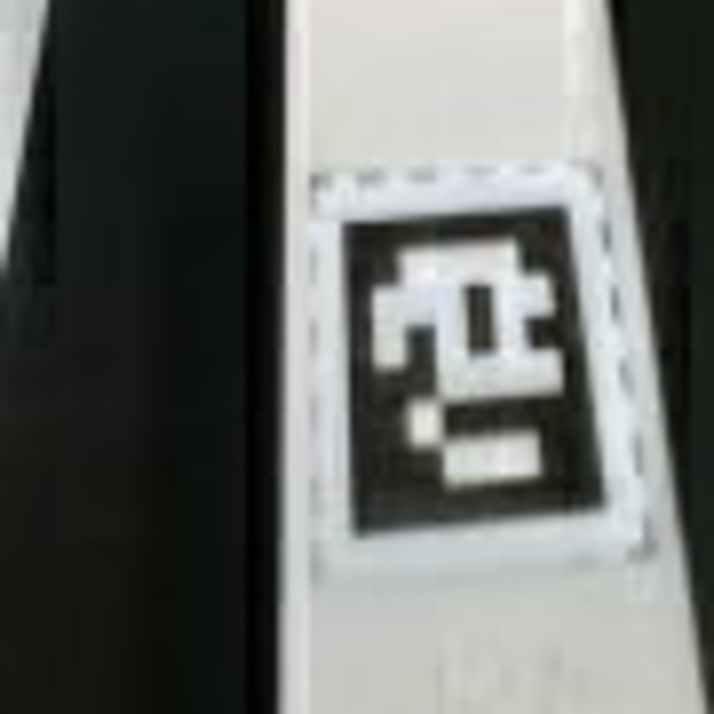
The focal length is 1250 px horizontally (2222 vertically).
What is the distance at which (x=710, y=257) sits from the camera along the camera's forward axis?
5.79 inches

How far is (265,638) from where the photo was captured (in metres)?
0.13

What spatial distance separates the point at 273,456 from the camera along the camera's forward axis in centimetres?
13.7

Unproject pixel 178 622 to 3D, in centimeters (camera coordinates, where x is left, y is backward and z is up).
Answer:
(1.8, -12.8, -1.5)

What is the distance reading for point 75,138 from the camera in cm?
15.8

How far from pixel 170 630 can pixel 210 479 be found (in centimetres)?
1.2

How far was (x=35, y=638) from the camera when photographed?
0.13 m

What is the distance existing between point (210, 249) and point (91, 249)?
0.045 ft

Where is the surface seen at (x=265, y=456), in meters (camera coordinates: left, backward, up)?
(0.010, -0.137, -0.006)

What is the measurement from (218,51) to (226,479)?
42 mm

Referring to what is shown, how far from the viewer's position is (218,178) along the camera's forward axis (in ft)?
0.51

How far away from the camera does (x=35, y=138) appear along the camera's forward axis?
0.16 m

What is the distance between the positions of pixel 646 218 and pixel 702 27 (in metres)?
0.02

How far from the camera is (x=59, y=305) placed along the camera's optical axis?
14.7 centimetres

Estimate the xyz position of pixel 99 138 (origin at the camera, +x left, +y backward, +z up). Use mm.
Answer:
(32, -158, 15)

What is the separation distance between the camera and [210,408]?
0.14 meters
